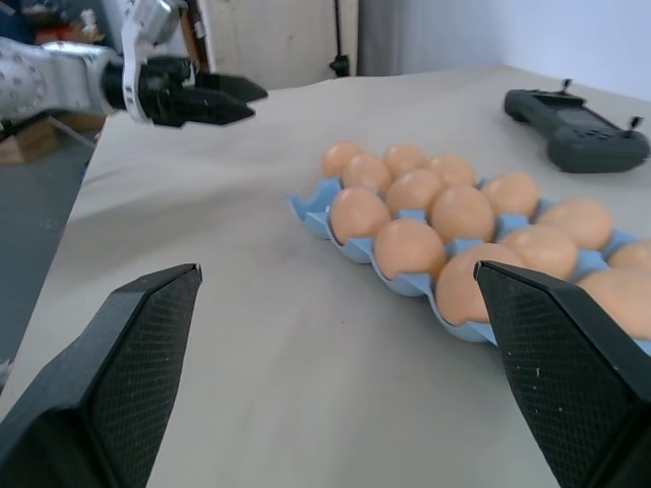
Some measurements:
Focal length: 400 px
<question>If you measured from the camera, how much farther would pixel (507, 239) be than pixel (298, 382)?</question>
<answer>~0.036 m</answer>
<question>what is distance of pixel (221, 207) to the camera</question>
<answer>~0.380 m</answer>
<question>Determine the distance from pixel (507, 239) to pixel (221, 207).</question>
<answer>~0.249 m</answer>
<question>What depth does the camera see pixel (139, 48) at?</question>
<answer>~0.338 m</answer>
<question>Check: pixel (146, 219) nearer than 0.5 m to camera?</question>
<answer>Yes</answer>
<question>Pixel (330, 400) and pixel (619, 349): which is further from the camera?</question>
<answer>Pixel (330, 400)</answer>
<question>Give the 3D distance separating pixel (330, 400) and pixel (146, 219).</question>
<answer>~0.252 m</answer>
